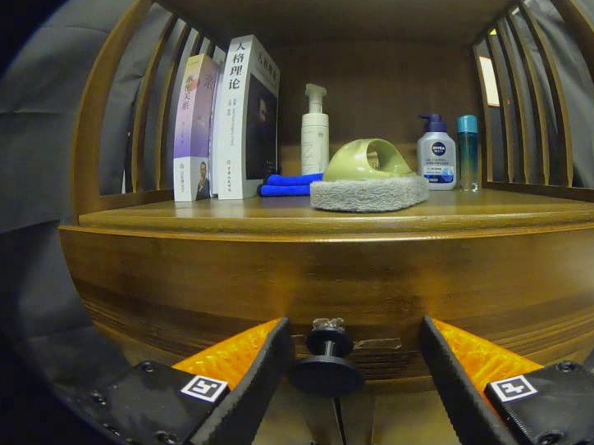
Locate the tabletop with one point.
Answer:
(527, 211)

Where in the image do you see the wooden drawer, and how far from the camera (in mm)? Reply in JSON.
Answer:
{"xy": [355, 279], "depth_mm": 141}

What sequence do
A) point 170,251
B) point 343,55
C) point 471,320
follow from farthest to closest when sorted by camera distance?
point 343,55 → point 170,251 → point 471,320

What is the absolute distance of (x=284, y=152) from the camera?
1.630 feet

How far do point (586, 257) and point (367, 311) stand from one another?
0.542ft

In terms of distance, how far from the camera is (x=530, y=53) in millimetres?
189

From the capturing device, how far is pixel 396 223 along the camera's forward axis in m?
0.14

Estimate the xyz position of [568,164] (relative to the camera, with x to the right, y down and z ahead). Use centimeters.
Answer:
(29.7, -7.8, 17.9)

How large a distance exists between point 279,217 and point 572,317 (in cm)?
23.7

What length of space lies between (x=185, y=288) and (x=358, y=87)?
1.596 ft

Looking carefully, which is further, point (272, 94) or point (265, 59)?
point (272, 94)

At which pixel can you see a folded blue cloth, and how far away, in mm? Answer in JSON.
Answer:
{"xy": [286, 181], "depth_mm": 344}

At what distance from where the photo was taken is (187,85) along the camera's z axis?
0.30 m

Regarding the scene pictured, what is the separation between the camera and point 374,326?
0.14 meters

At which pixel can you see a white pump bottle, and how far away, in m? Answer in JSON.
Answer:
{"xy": [314, 129], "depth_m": 0.381}

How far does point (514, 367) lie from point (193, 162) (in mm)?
380

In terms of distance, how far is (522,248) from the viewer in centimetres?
11.6

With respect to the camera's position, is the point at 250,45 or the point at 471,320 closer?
the point at 471,320

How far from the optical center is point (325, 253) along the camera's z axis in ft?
0.47

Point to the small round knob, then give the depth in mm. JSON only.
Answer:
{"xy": [326, 373], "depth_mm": 111}

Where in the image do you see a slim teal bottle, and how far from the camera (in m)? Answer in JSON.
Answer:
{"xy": [468, 151], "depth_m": 0.347}

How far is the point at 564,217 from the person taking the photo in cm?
11.4

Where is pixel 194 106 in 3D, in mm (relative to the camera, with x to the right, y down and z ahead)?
(-146, -172, 311)
